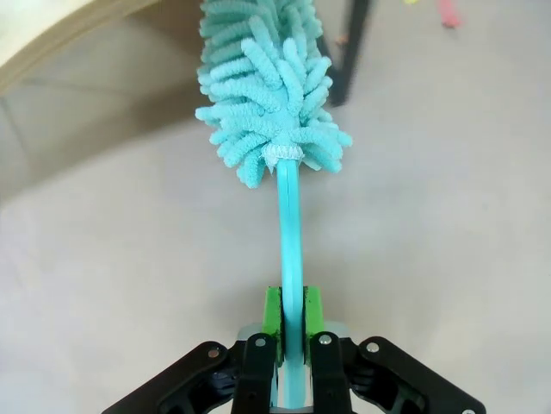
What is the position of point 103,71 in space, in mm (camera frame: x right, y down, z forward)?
(-164, -145, 264)

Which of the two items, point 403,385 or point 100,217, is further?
point 100,217

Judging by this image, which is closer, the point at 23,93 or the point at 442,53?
the point at 442,53

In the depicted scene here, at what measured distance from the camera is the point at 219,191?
23.3cm

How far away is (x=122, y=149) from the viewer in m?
0.254

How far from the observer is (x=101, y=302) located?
0.849ft

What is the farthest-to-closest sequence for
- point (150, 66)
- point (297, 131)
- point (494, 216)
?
point (150, 66) → point (494, 216) → point (297, 131)

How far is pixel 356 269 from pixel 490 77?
18.5 centimetres

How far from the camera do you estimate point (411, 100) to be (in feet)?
0.657

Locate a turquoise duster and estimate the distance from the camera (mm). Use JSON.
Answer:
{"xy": [290, 234], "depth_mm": 135}

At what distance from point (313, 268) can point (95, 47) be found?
0.311 meters

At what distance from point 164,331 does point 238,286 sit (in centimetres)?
7.9

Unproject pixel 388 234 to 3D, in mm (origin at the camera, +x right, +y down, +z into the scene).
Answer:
(84, 12, 205)

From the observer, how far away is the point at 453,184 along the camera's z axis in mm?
194

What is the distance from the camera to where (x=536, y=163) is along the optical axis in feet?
0.578

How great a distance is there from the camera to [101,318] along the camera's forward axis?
0.259 meters

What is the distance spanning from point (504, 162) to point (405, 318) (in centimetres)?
13.8

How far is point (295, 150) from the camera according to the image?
13.5 cm
